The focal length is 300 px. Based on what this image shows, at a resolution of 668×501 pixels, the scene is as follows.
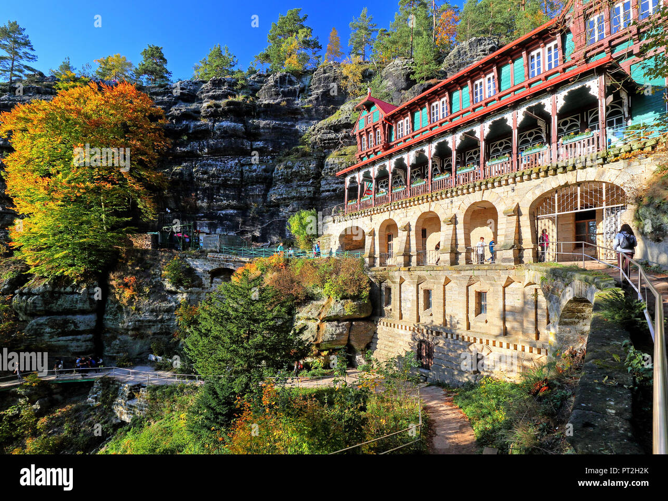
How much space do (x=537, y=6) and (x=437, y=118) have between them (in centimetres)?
2158

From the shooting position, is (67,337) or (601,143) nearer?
(601,143)

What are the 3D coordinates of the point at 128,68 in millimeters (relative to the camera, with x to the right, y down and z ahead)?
(-32909, -29123, 48326)

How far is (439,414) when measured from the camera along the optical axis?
1211cm

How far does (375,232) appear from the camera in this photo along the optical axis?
25323 mm

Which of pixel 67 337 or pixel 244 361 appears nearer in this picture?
pixel 244 361

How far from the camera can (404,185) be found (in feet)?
86.3

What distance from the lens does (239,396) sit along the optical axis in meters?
12.5

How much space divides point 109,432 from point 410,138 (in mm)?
30266

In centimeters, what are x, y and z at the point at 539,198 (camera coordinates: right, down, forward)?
(1049, -263, 1534)

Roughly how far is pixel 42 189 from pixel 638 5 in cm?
3822

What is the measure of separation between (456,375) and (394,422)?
21.7ft

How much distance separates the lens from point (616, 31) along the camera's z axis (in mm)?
14426

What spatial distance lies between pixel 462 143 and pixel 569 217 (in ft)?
28.4

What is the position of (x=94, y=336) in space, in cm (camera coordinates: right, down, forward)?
(-1859, 668, 2343)

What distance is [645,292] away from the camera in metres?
5.97

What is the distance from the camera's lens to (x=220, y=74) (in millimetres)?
48399

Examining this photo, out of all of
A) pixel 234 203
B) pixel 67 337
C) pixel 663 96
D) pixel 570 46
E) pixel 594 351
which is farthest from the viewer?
pixel 234 203

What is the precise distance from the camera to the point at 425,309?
18.5m

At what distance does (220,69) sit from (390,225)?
42.3 metres

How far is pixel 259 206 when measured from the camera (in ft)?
116

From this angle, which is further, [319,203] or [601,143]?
[319,203]

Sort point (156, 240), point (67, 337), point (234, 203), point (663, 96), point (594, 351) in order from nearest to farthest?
point (594, 351) < point (663, 96) < point (67, 337) < point (156, 240) < point (234, 203)
